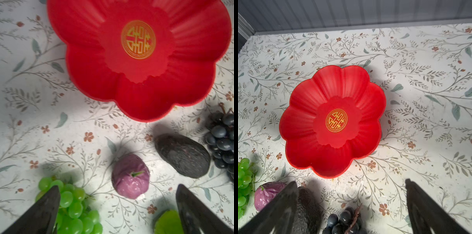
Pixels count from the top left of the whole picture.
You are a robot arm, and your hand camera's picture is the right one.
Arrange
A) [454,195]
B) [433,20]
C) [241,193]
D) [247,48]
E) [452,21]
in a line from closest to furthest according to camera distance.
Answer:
[454,195], [241,193], [452,21], [433,20], [247,48]

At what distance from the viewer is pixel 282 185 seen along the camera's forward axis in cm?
29.1

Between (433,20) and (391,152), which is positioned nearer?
(391,152)

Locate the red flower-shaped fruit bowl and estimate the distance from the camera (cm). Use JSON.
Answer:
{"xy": [304, 121], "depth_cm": 34.6}

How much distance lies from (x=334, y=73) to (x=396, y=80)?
0.163m

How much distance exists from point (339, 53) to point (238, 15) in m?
0.571

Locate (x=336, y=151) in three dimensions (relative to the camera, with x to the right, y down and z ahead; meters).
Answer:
(-0.043, 0.074, 0.305)

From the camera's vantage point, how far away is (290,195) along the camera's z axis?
0.273ft

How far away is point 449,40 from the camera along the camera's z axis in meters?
0.340

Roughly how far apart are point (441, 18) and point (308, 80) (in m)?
0.429

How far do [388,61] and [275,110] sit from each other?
1.200 feet

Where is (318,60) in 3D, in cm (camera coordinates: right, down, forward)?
(-12.4, -17.8, 43.8)

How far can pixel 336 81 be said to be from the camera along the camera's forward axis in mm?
355

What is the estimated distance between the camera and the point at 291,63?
1.534 feet

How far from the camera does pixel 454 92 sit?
11.46 inches

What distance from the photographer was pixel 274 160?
34.4 cm

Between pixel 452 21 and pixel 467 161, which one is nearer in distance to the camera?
pixel 467 161

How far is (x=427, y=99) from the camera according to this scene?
11.82 inches
